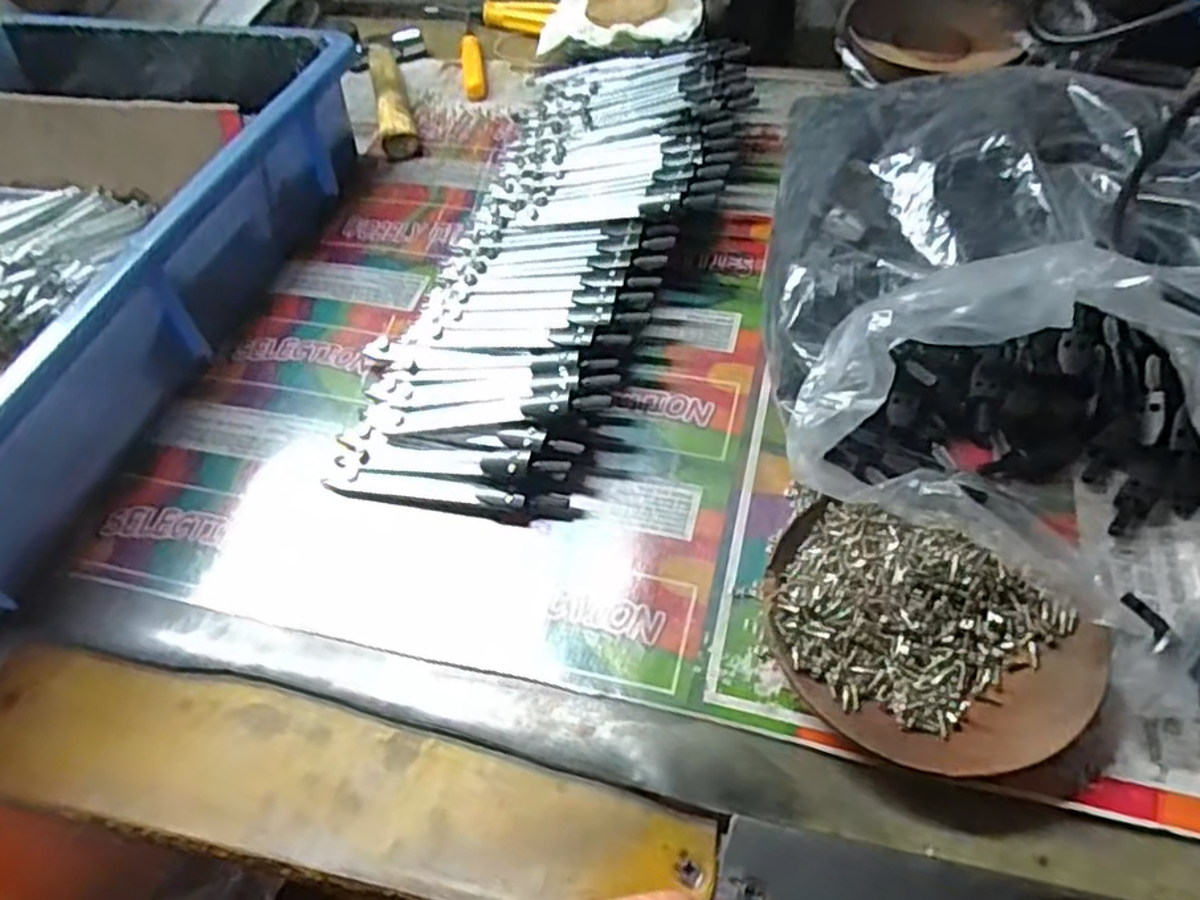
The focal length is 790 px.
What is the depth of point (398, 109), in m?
0.56
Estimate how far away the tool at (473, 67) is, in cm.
58.4
